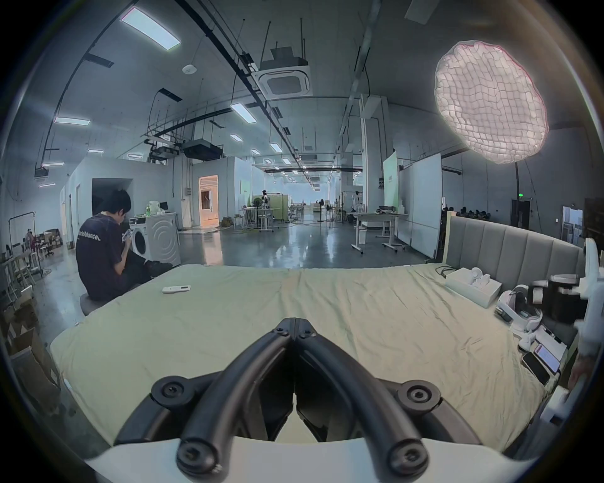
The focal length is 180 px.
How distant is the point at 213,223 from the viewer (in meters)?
7.054

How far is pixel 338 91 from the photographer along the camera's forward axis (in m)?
4.495

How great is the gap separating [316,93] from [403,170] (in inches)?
163.64

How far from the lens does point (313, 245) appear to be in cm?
401.9

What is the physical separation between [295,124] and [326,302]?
803.8 centimetres

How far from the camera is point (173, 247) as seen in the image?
7.543 ft

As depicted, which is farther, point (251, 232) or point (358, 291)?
point (251, 232)

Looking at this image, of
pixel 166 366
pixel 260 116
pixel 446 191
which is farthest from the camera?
pixel 446 191

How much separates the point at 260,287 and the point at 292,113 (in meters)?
7.519

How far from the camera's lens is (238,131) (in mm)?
6482

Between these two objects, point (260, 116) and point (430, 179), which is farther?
point (260, 116)

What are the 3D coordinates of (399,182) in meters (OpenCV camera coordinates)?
(2.286, -1.410, 3.659)

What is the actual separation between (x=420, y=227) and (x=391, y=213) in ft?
2.146

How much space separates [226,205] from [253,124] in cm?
352.5

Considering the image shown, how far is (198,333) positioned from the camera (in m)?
0.478

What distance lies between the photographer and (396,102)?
4.722m

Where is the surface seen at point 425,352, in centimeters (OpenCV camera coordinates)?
(35.5, 31.9, 36.9)

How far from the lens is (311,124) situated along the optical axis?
6527 millimetres

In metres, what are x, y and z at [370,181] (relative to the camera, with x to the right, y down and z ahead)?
(2.359, -2.116, 5.665)

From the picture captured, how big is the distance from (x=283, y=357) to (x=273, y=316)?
1.907 feet

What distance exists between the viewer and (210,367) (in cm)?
35.1

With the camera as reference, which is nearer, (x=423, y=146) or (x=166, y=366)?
(x=166, y=366)

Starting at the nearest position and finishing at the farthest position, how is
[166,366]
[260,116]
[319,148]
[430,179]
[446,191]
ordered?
[166,366] < [430,179] < [260,116] < [446,191] < [319,148]
